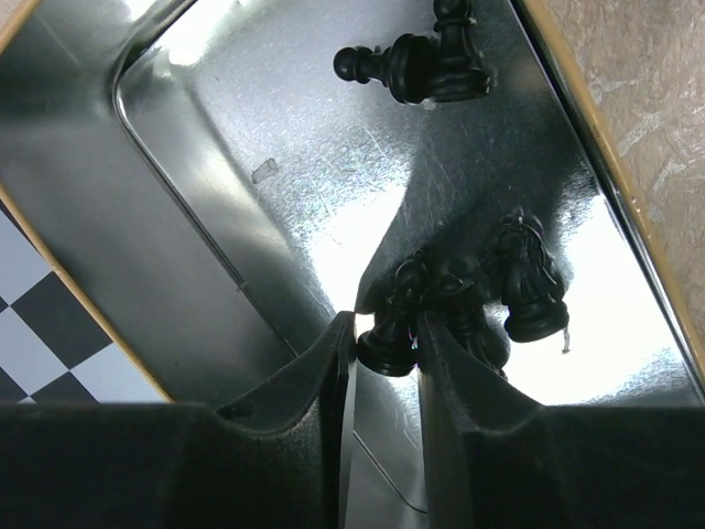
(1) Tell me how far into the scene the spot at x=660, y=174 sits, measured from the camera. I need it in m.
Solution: 0.114 metres
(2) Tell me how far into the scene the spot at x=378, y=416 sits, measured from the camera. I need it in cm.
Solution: 17.2 centimetres
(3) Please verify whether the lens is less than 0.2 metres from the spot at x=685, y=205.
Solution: Yes
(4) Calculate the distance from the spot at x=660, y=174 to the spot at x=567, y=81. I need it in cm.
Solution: 3.4 centimetres
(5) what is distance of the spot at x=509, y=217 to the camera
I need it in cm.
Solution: 12.7 centimetres
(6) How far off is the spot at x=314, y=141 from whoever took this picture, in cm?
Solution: 13.7 centimetres
